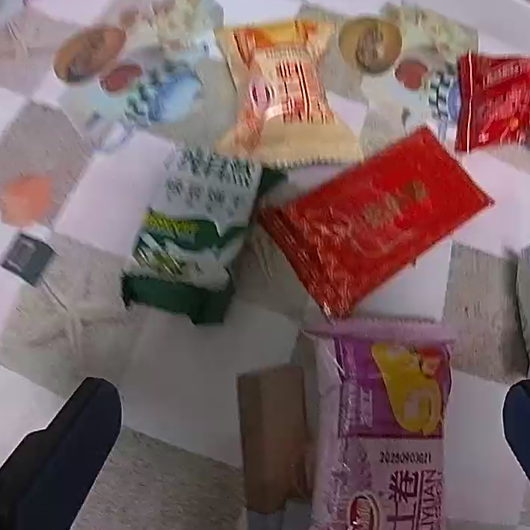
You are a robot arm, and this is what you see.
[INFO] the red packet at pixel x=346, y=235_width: 5.4 cm.
